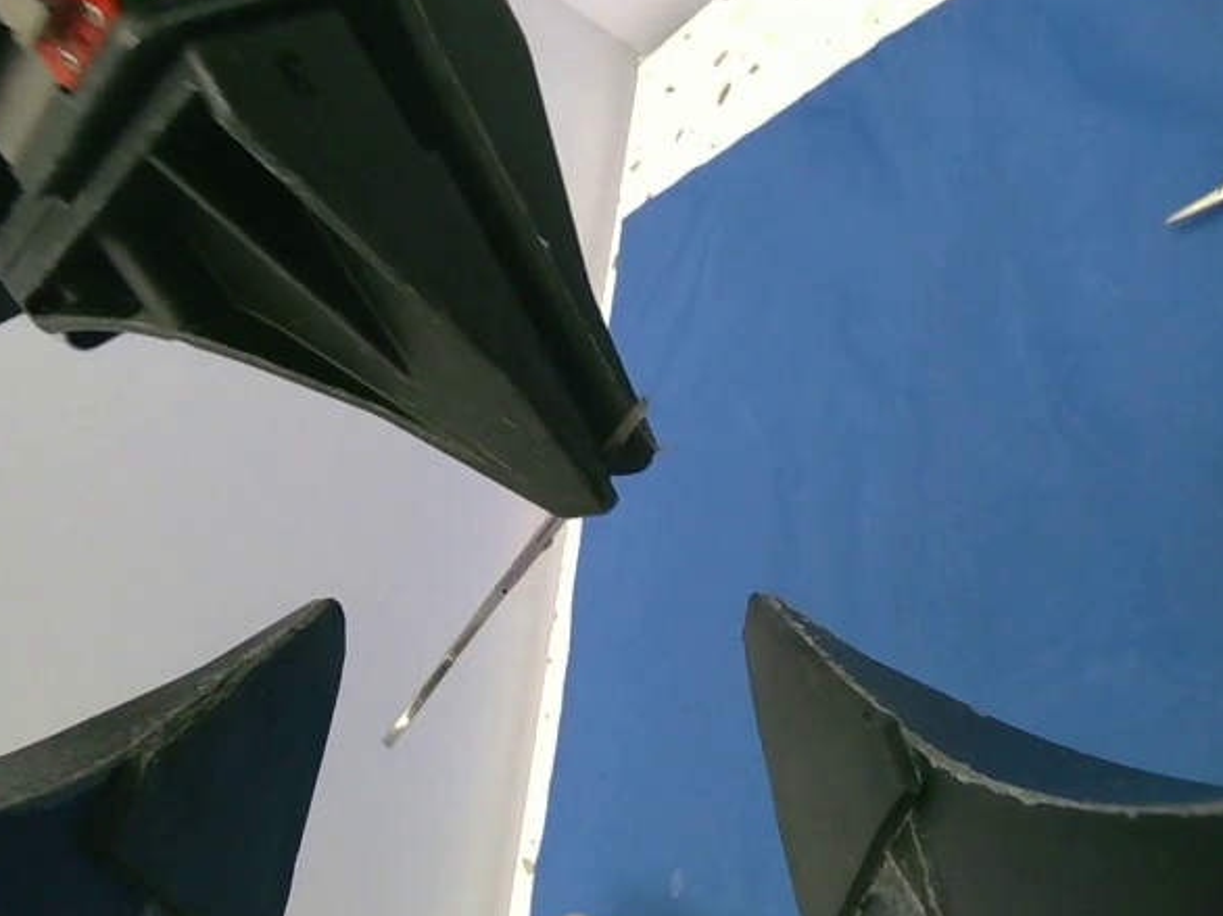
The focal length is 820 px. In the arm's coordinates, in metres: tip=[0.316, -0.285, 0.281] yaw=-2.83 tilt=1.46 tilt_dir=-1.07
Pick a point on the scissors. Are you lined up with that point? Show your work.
Scissors: at (1201, 205)
Going straight down, the gripper lands at: (1215, 750)
Offset right in the image ≈ 0.065 m
Offset up in the image ≈ 0.198 m
Image right, in the arm's axes = (cos(yaw), sin(yaw)) = (cos(-2.83), sin(-2.83)) = (-0.952, -0.307)
Image up, in the arm's axes = (-sin(yaw), cos(yaw)) = (0.307, -0.952)
Move = offset right × image right + offset up × image up = 0.065 × (-0.952, -0.307) + 0.198 × (0.307, -0.952) = (-0.001, -0.208) m
New position = tip + move = (0.316, -0.285) + (-0.001, -0.208) = (0.315, -0.493) m
Length of the move = √((-0.001)² + (-0.208)²) = 0.208 m
Lined up (within 0.02 m)? 0.208 ≥ 0.02, so no
